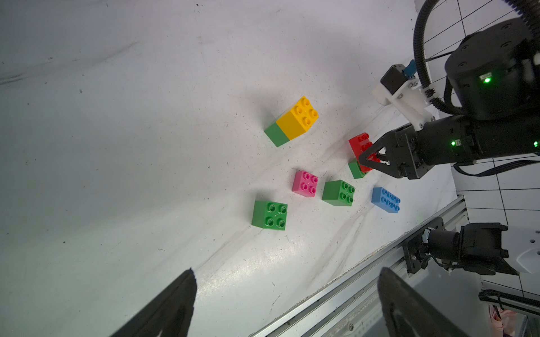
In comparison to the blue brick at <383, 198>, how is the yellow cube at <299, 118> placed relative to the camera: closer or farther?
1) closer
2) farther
1) closer
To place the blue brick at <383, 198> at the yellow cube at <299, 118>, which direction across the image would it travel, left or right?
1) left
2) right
1) left
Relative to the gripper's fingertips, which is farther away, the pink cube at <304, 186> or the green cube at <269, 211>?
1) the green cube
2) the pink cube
2) the pink cube
